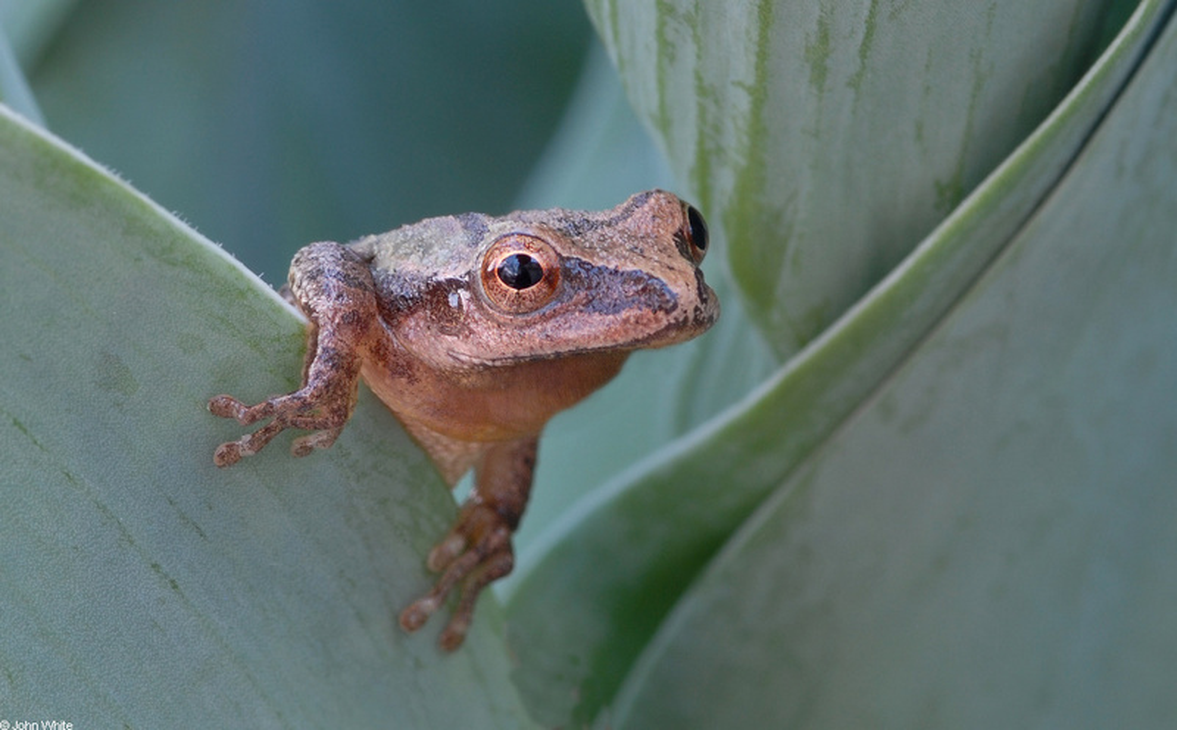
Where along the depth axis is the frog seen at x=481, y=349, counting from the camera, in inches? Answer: 2.3 in
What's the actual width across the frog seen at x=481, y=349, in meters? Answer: 0.012 m
